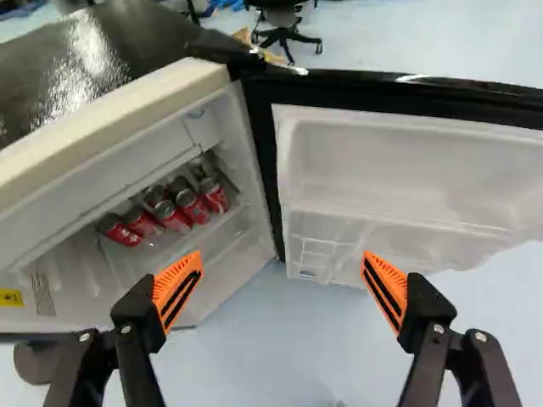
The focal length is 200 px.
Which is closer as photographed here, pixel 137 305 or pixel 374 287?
pixel 137 305

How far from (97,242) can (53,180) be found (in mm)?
500

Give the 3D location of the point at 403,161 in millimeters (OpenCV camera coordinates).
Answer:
(171, -70, 280)

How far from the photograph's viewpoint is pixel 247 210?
2.144 feet

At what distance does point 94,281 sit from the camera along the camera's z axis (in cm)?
44.7

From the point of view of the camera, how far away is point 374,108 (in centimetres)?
22.2

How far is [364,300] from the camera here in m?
0.81

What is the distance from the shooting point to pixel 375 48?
1.72m

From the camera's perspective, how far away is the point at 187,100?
21.4 centimetres

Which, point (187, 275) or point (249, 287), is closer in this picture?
point (187, 275)

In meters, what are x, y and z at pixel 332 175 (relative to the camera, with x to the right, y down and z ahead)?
(0.085, -0.059, 0.328)

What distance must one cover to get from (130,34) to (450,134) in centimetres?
41.9

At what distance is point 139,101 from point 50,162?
0.296 ft

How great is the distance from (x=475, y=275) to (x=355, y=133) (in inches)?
40.43

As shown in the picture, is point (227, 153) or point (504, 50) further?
point (504, 50)

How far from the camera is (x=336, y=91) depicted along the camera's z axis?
0.21 meters

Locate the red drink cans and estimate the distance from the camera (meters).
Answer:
[173, 216], 0.490 meters

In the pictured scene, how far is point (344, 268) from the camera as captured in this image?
579mm
